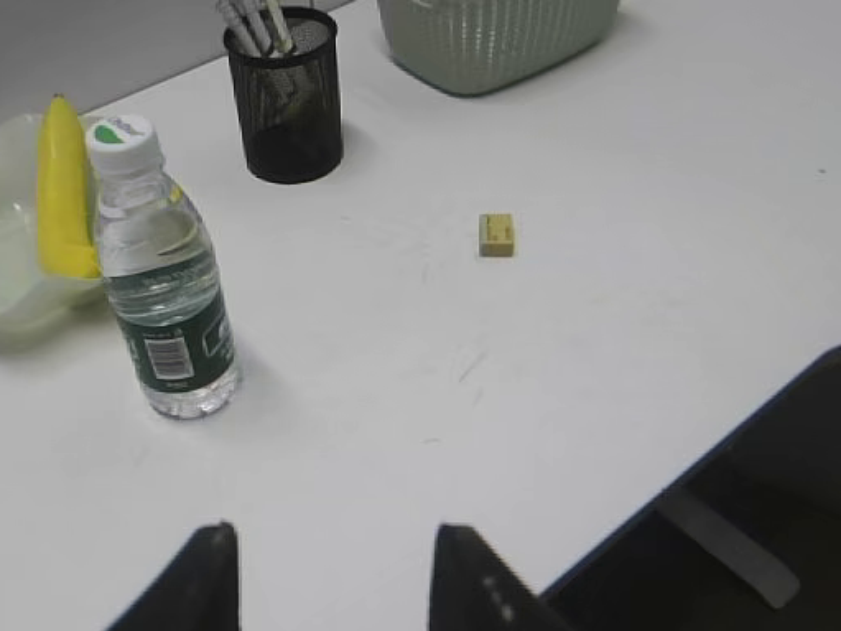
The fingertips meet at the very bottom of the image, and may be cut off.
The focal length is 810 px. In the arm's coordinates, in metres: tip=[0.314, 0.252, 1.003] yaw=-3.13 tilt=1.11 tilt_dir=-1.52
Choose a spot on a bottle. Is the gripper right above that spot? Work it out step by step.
Bottle: pixel (158, 267)
Spot straight below the gripper: below the image
Offset right in the image ≈ -0.089 m
Offset up in the image ≈ 0.241 m
Image right, in the arm's axes = (cos(yaw), sin(yaw)) = (cos(-3.13), sin(-3.13)) = (-1.000, -0.012)
Image up, in the arm's axes = (-sin(yaw), cos(yaw)) = (0.012, -1.000)
Move = offset right * image right + offset up * image up = -0.089 * (-1.000, -0.012) + 0.241 * (0.012, -1.000) = (0.092, -0.240) m
New position = tip + move = (0.314, 0.252) + (0.092, -0.240) = (0.406, 0.012) m
Distance to move = sqrt(0.092^2 + (-0.240)^2) = 0.257 m
Lined up (within 0.02 m)? 0.257 >= 0.02, so no
